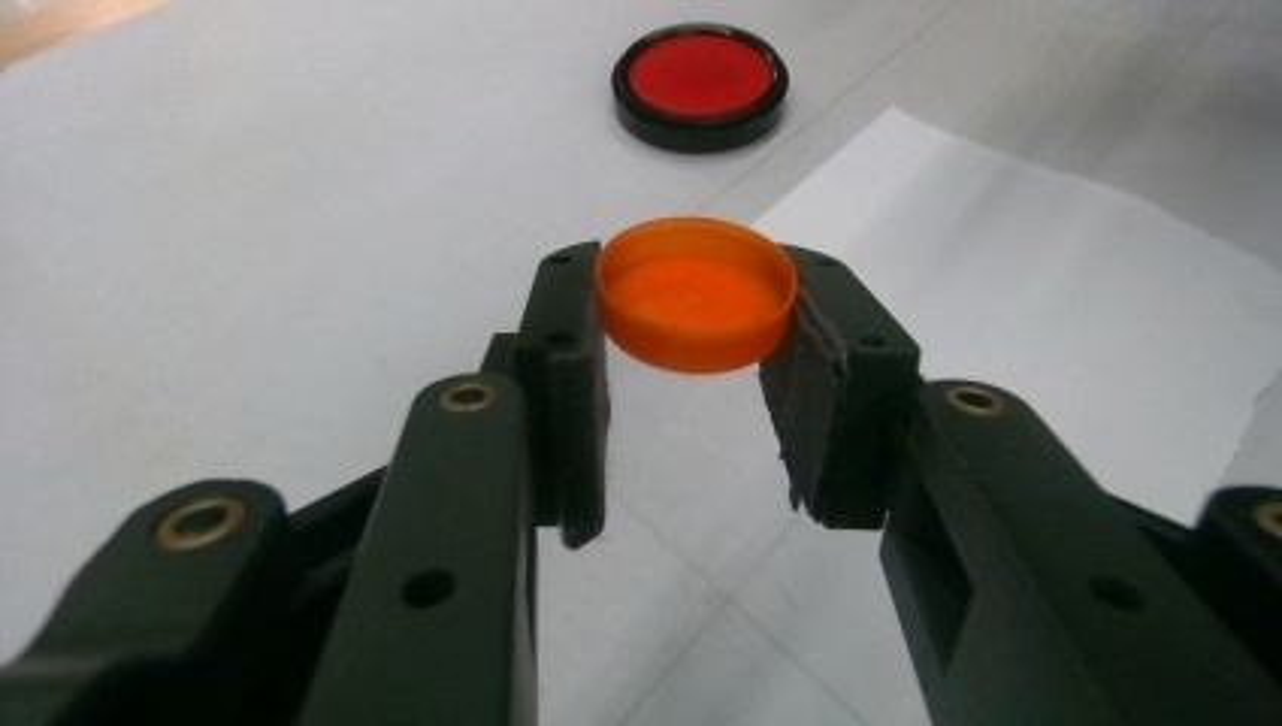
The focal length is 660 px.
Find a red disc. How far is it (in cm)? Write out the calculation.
Pixel: (699, 74)
Opposite edges: (630, 75), (772, 75)
Size in pixels = 772 - 630 = 142 px
Real size ≈ 5.6 cm
Depth = focal length · real size / size in pixels = 660 · 5.6 / 142 = 26.0 cm
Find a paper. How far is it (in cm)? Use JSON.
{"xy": [1065, 297], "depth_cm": 20.5}
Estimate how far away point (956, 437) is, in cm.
6.5
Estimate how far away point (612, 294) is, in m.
0.089
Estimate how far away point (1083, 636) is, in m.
0.044
